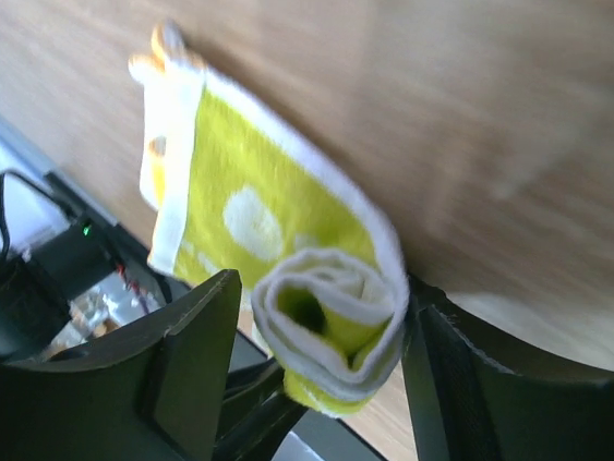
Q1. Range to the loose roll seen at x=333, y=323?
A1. About 135 millimetres

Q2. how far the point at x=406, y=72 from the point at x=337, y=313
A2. About 72 millimetres

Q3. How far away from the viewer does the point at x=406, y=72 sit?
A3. About 99 millimetres

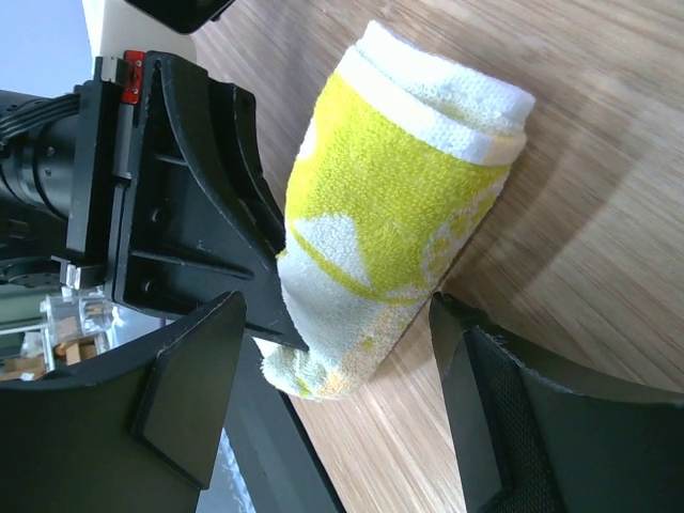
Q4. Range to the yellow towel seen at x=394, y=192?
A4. About 110 millimetres

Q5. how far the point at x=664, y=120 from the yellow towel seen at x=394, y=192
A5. About 63 millimetres

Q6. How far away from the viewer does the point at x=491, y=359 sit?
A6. About 94 millimetres

